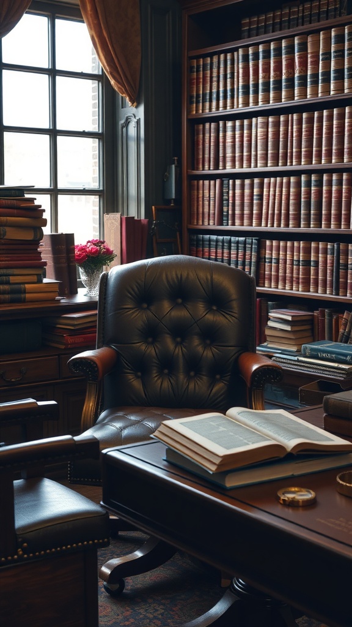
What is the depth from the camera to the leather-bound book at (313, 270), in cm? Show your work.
Edges: (315, 241), (313, 293)
Actual span parallel to the image plane ≈ 24.6 cm
Span in the image = √((315 - 313)² + (293 - 241)²) = 52 px
Focal length ≈ 710 px
Depth = focal length · actual span / span in the image = 710 · 24.6 / 52 = 335.9 cm
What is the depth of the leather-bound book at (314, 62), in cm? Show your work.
Edges: (313, 33), (313, 98)
Actual span parallel to the image plane ≈ 29.9 cm
Span in the image = 98 - 33 = 65 px
Depth = focal length · actual span / span in the image = 710 · 29.9 / 65 = 326.6 cm
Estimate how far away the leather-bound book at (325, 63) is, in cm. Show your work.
Edges: (326, 30), (323, 96)
Actual span parallel to the image plane ≈ 30.1 cm
Span in the image = √((326 - 323)² + (96 - 30)²) = 66 px
Depth = focal length · actual span / span in the image = 710 · 30.1 / 66 = 323.8 cm
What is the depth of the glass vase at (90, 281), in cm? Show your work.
Edges: (90, 269), (90, 296)
Actual span parallel to the image plane ≈ 13.7 cm
Span in the image = 296 - 269 = 27 px
Depth = focal length · actual span / span in the image = 710 · 13.7 / 27 = 360.3 cm
